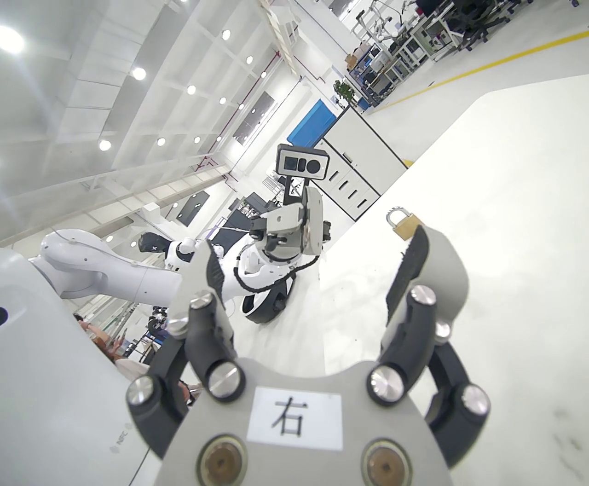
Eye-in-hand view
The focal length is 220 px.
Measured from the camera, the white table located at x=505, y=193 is 0.278 meters away.
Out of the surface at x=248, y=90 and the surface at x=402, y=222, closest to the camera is the surface at x=402, y=222.
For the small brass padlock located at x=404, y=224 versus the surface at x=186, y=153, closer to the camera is the small brass padlock located at x=404, y=224.
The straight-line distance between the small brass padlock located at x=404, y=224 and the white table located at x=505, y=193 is 0.137 meters.
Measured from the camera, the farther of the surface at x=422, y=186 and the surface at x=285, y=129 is the surface at x=285, y=129.
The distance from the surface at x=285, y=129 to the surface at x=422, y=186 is 6.162 meters.
